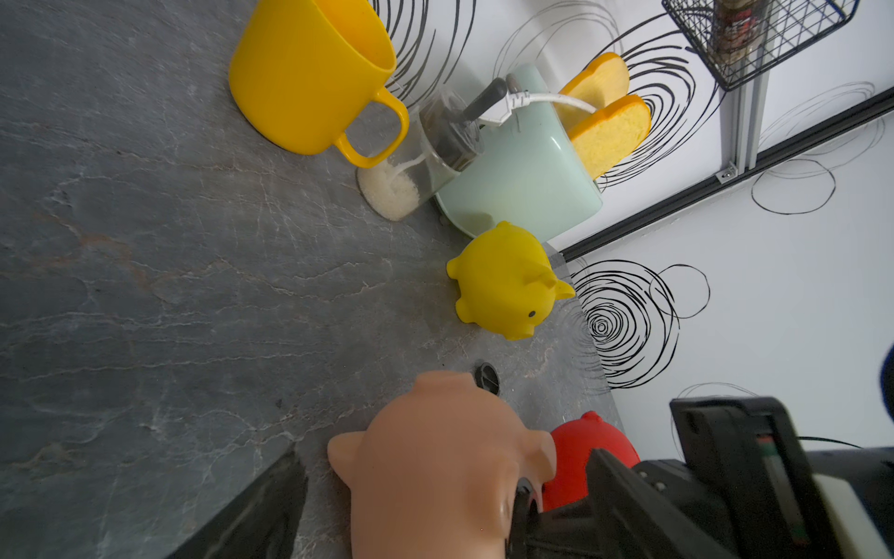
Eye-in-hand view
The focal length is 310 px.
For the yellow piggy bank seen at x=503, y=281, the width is 11.2 cm.
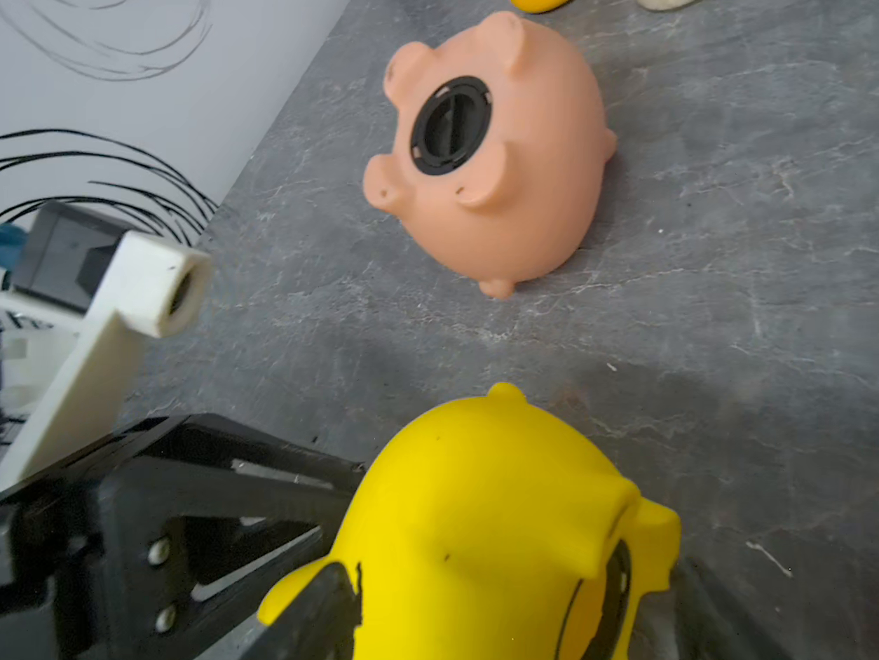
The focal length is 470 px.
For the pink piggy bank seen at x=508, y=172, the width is 11.4 cm.
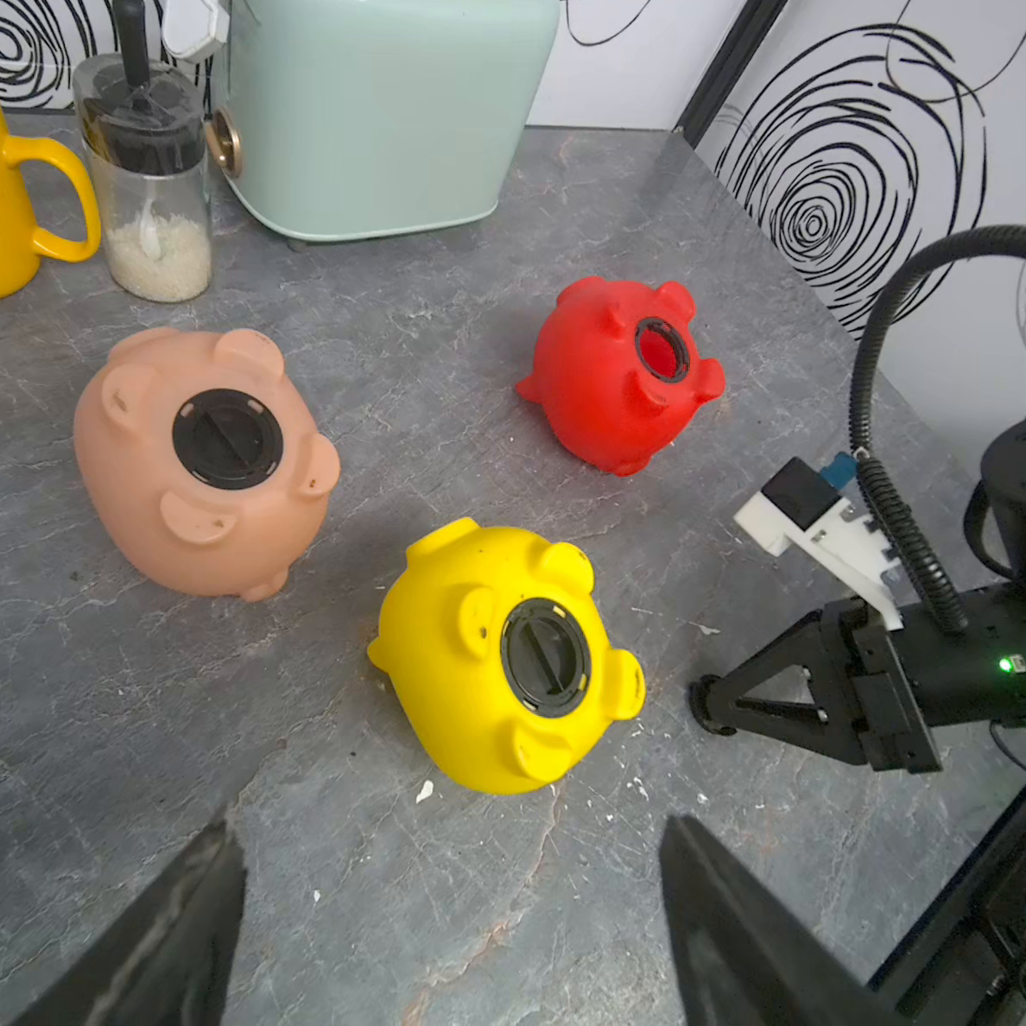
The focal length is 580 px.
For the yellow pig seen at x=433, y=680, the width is 9.6 cm.
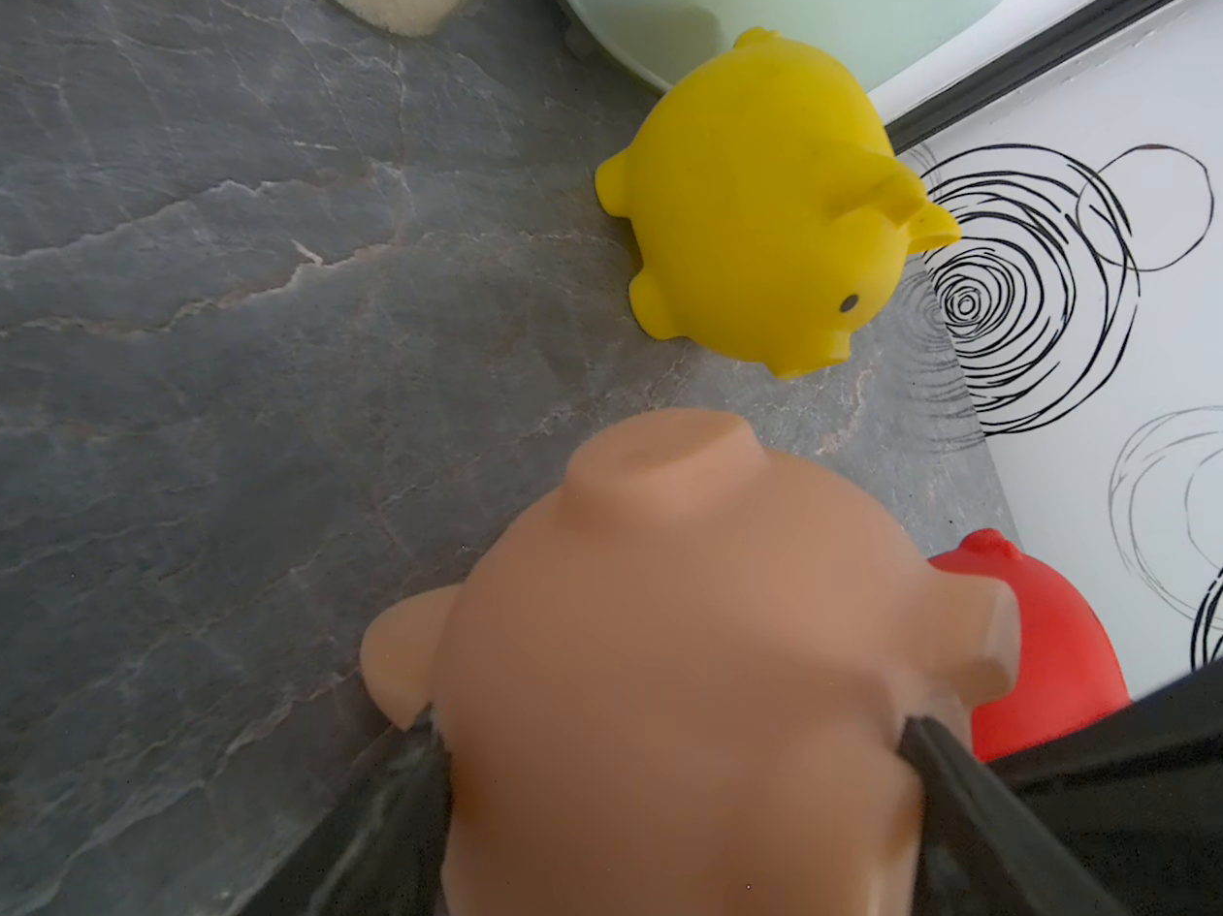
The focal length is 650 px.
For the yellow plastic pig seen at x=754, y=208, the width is 10.8 cm.
